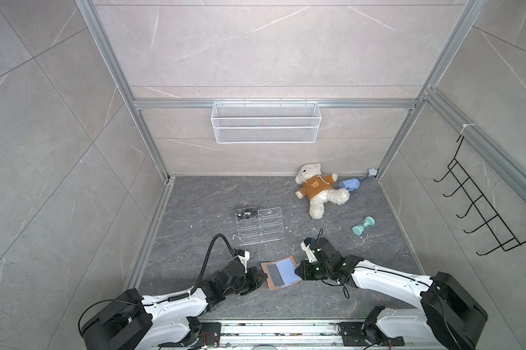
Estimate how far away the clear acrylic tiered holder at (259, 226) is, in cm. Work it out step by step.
Edge pixels: (236, 227), (282, 224)
Real span ≈ 20.5 cm
Span in pixels = sqrt((282 - 236)^2 + (227 - 224)^2) = 46 px
Focal length ≈ 220 px
Depth = focal length * real span / span in pixels = 220 * 20.5 / 46 = 98.0 cm
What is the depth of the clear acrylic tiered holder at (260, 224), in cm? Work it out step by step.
Edge pixels: (258, 207), (261, 242)
Real span ≈ 15.1 cm
Span in pixels = sqrt((261 - 258)^2 + (242 - 207)^2) = 35 px
Depth = focal length * real span / span in pixels = 220 * 15.1 / 35 = 94.9 cm
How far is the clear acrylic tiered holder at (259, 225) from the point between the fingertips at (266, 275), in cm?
22.0
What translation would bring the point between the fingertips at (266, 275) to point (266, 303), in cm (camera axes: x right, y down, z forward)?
0.3, 9.9, -0.8
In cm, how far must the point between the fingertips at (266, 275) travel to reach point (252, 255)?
13.1
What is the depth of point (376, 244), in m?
0.972
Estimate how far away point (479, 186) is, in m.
0.699
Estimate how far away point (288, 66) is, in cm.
83.4
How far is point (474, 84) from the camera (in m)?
0.716
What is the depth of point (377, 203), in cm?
111.7
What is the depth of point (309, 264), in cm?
77.7
